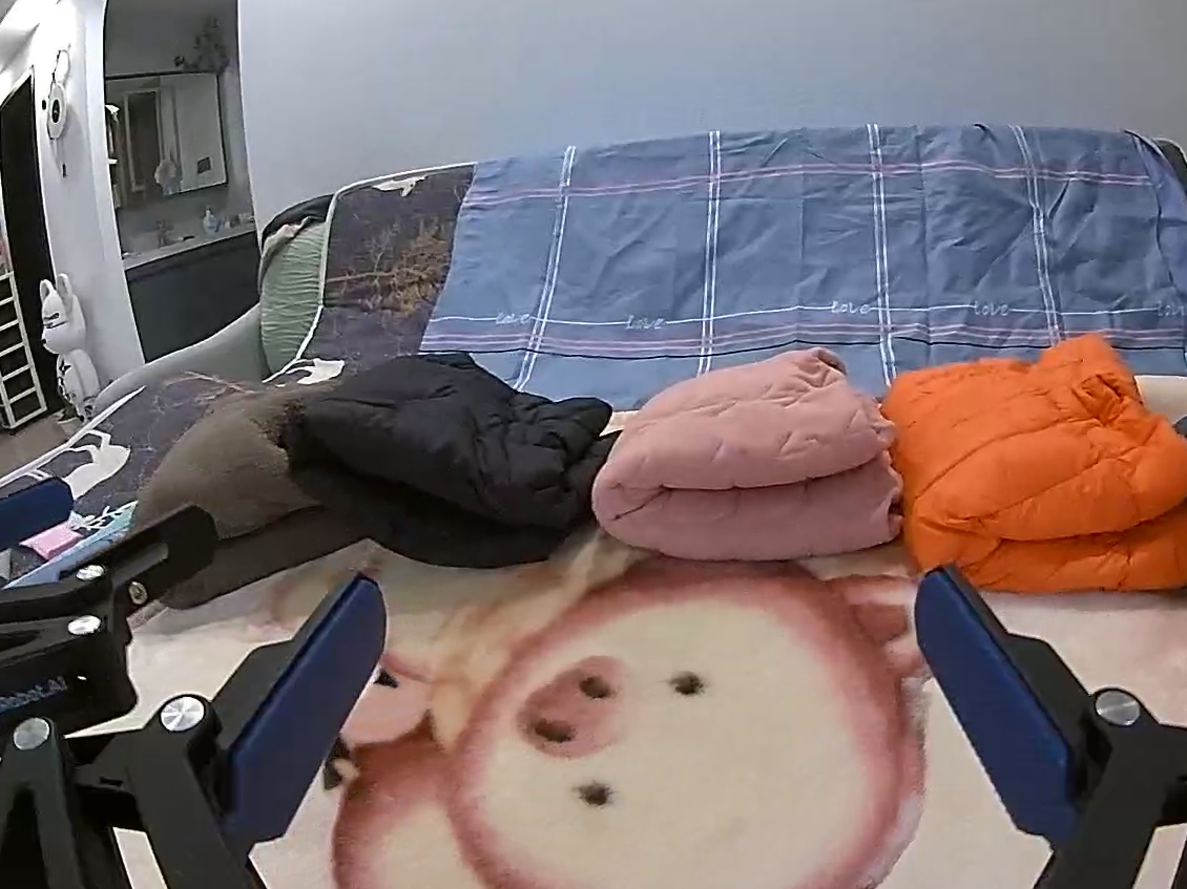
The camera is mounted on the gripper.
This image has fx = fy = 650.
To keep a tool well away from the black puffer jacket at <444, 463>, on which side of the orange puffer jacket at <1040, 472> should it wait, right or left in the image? right
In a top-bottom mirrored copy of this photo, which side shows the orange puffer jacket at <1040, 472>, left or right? right
